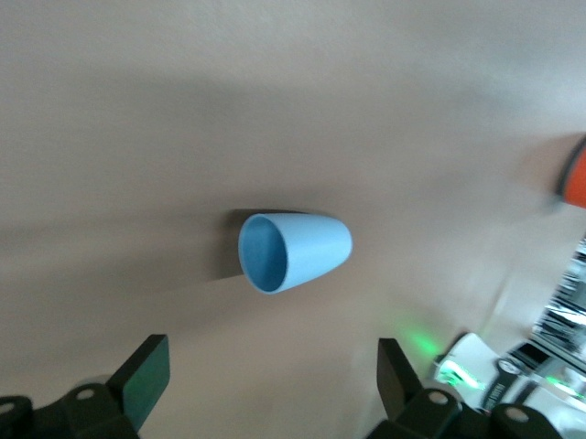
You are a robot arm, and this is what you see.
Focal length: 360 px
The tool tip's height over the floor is 0.19 m.
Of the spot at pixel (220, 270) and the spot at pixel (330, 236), the spot at pixel (330, 236) is higher.
